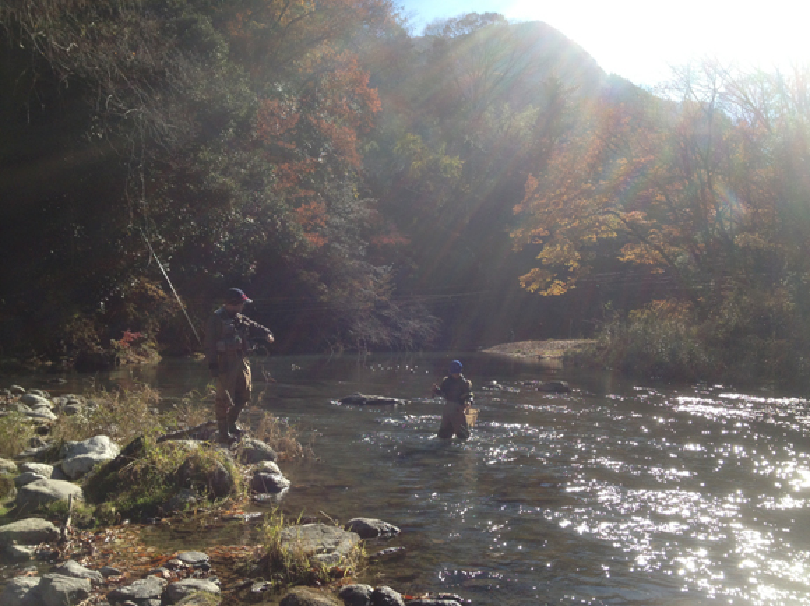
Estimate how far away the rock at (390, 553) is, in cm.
604.1
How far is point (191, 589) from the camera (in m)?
4.906
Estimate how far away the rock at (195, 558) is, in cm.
559.0
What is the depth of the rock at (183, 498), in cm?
705.1
